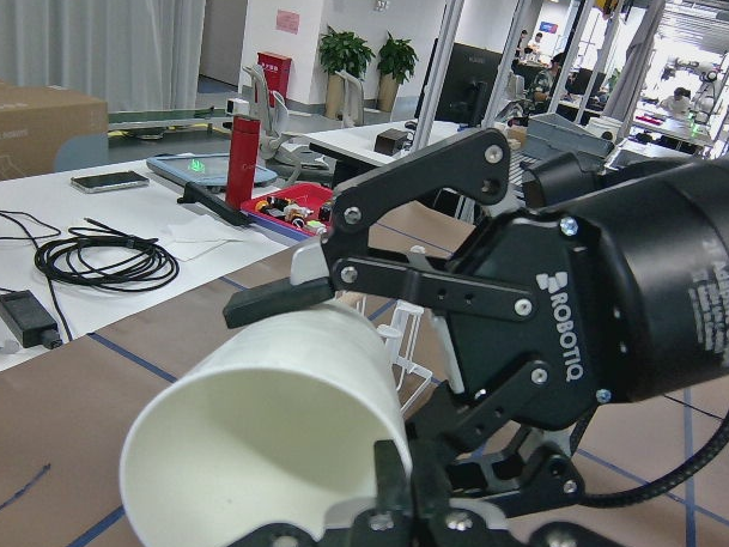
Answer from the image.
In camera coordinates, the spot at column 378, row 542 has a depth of 11 centimeters.
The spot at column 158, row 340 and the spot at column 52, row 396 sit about 15 centimeters from each other.
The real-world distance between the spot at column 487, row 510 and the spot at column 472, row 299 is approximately 7 centimeters.
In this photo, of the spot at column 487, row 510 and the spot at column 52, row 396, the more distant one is the spot at column 52, row 396.
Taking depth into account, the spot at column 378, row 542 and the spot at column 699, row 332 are 12 centimeters apart.
